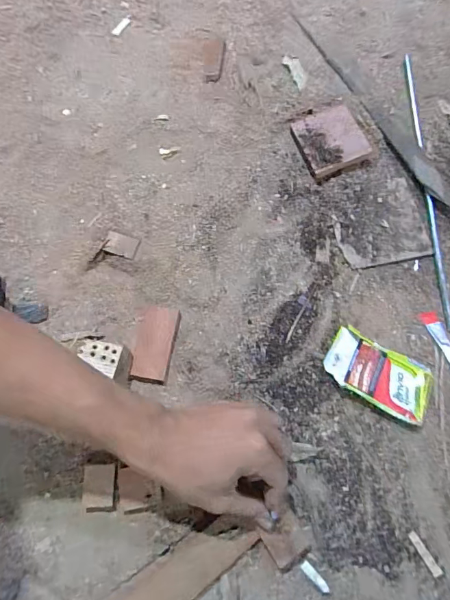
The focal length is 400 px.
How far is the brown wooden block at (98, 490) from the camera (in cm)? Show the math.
Opposite edges: (99, 464), (97, 511)
Physical size ≈ 4.5 cm
Apparent size = √((99 − 97)² + (511 − 464)²) = 47 px
Depth = focal length × physical size / apparent size = 400 × 4.5 / 47 = 38.3 cm
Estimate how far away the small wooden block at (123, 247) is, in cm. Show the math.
Opposite edges: (103, 241), (137, 251)
Physical size ≈ 4.1 cm
Apparent size = √((137 − 103)² + (251 − 241)²) = 35 px
Depth = focal length × physical size / apparent size = 400 × 4.1 / 35 = 46.9 cm
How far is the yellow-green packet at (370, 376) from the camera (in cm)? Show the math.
Opposite edges: (328, 350), (428, 403)
Physical size ≈ 11.8 cm
Apparent size = √((428 − 328)² + (403 − 350)²) = 113 px
Depth = focal length × physical size / apparent size = 400 × 11.8 / 113 = 41.8 cm
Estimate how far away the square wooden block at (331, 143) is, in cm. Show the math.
Opposite edges: (301, 156), (361, 129)
Physical size ≈ 8.4 cm
Apparent size = √((361 − 301)² + (156 − 129)²) = 66 px
Depth = focal length × physical size / apparent size = 400 × 8.4 / 66 = 50.9 cm
